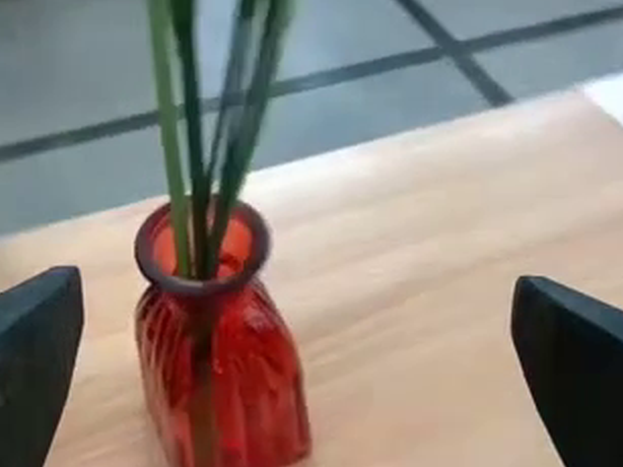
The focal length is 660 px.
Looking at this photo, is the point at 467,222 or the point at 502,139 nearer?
the point at 467,222

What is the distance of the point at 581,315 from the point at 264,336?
12.3cm

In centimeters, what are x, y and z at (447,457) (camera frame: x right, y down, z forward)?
(4.9, 8.2, 25.2)

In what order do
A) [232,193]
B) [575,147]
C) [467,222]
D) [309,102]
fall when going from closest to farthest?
[232,193]
[467,222]
[575,147]
[309,102]

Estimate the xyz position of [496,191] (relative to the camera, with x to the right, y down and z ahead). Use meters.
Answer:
(0.093, -0.022, 0.345)

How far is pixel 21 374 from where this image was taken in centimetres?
8.0

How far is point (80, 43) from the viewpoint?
2.230 meters

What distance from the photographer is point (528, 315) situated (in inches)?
4.28

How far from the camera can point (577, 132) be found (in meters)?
0.377

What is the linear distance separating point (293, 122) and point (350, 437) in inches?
68.53

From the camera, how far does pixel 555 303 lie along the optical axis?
10.1 centimetres

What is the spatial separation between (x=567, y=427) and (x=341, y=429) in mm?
167

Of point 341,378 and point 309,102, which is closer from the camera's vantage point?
point 341,378

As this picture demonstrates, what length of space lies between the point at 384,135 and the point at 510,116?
59.88 inches

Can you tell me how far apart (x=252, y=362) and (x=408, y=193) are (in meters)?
0.164

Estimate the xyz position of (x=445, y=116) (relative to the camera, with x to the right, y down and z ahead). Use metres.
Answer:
(0.386, -0.342, 1.944)

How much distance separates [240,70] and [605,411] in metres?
0.110

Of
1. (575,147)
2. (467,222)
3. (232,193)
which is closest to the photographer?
(232,193)

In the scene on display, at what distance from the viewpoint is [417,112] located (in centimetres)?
197.3

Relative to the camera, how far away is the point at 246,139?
0.166 metres

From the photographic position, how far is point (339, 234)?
0.323 m

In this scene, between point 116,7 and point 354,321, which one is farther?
point 116,7

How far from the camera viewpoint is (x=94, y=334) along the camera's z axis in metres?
0.280
